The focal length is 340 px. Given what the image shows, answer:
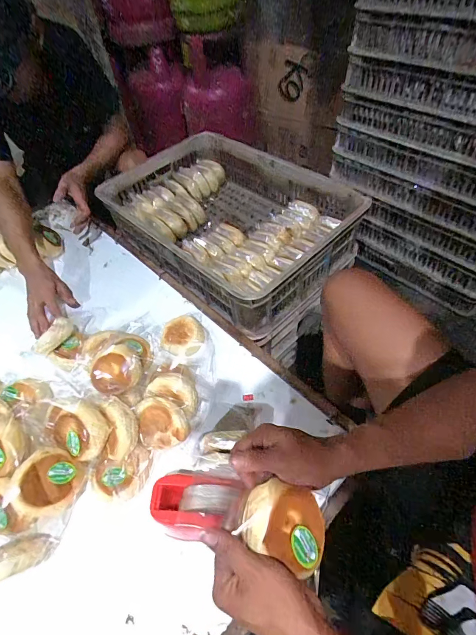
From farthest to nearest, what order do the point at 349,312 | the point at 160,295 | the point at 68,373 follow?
the point at 160,295, the point at 68,373, the point at 349,312

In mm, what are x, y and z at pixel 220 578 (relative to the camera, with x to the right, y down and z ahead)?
(-16, 243, 316)

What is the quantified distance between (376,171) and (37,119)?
40.08 inches

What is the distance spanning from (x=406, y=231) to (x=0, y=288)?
3.801 ft

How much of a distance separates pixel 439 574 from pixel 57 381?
665 mm

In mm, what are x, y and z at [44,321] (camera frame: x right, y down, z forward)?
(-430, 10, 755)

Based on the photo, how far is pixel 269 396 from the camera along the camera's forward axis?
2.106ft

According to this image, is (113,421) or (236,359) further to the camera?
(236,359)

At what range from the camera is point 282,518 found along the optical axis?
1.142 ft

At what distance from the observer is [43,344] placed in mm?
691

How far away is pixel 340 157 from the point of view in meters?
1.03

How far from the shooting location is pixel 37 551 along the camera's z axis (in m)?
0.48

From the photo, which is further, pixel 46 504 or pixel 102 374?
pixel 102 374

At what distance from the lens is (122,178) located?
1.03 m

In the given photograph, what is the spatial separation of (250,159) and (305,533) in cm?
90.4

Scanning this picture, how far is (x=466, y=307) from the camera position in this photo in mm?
1002

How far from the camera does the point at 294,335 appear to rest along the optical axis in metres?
0.86

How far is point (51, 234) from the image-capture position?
0.96 m

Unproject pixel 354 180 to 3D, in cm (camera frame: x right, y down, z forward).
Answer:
(34.7, -41.0, 101.6)

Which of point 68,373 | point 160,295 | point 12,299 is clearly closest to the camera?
point 68,373

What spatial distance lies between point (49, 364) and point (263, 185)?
28.32 inches

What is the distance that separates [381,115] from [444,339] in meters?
0.67
